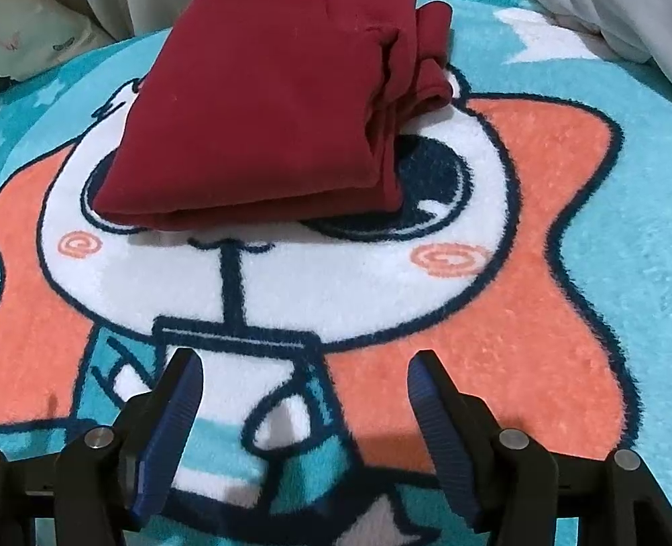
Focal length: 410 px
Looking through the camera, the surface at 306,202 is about 22.3cm away.
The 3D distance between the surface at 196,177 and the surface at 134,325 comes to 10.1cm.
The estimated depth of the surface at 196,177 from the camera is 21.3cm.
